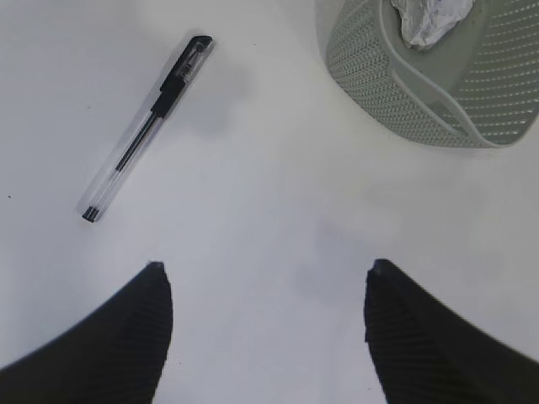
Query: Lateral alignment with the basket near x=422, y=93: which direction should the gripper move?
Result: right
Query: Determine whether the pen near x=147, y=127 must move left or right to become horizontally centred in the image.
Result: right
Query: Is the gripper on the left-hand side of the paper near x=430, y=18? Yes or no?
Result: yes
